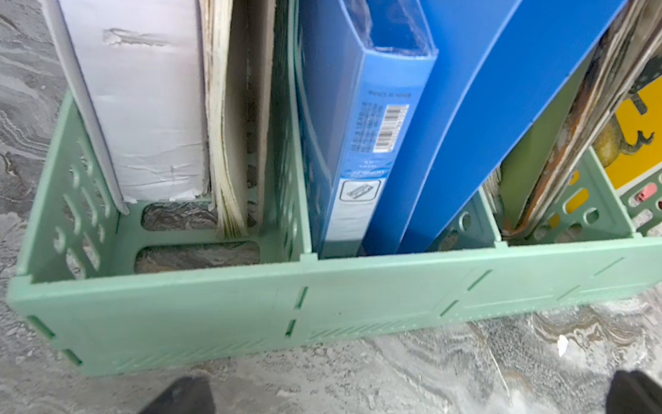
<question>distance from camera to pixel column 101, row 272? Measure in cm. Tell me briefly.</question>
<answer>Pixel column 101, row 272 is at a depth of 21 cm.</answer>
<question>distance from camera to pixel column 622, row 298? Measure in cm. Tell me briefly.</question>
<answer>From the lens, pixel column 622, row 298 is about 27 cm away.</answer>
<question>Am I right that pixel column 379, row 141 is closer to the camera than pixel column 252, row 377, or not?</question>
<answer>yes</answer>
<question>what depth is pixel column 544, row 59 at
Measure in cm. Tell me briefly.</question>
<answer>In this image, the depth of pixel column 544, row 59 is roughly 11 cm.</answer>
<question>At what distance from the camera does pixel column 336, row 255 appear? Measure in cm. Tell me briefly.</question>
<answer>Measured from the camera, pixel column 336, row 255 is 19 cm away.</answer>
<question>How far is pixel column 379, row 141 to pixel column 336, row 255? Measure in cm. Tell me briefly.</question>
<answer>Measured point to point, pixel column 379, row 141 and pixel column 336, row 255 are 8 cm apart.</answer>
